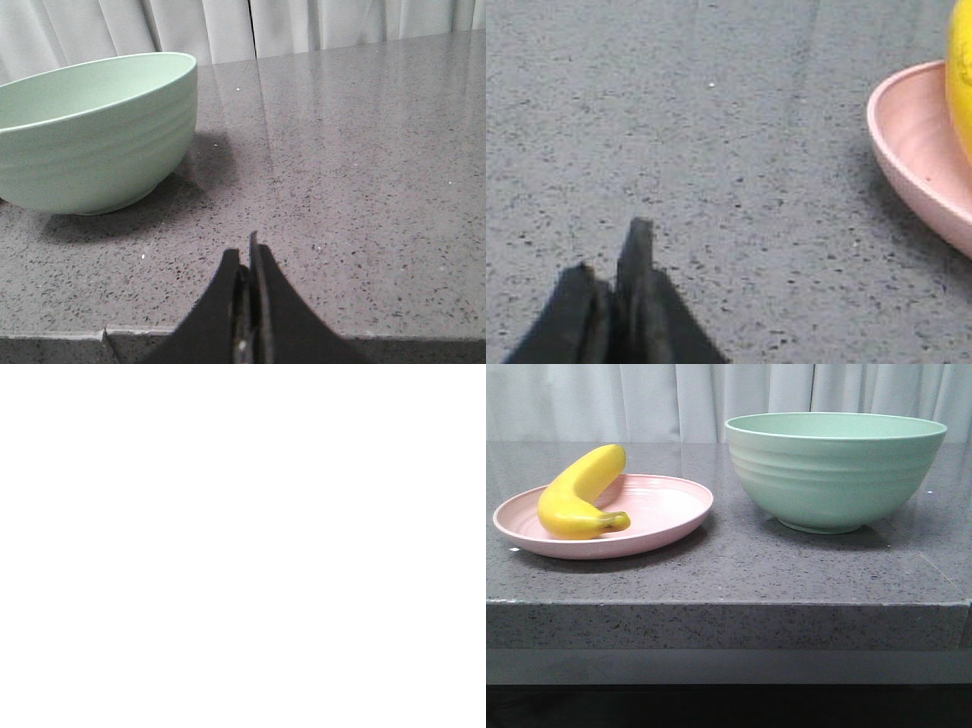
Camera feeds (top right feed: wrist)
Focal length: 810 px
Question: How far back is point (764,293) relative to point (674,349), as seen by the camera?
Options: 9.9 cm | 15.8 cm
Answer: 15.8 cm

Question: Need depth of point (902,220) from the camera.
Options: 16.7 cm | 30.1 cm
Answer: 30.1 cm

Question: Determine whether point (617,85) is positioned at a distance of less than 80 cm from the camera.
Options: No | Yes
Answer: Yes

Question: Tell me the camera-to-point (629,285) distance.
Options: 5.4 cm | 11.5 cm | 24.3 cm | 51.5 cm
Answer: 11.5 cm

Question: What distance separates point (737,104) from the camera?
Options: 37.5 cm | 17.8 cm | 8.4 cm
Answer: 37.5 cm

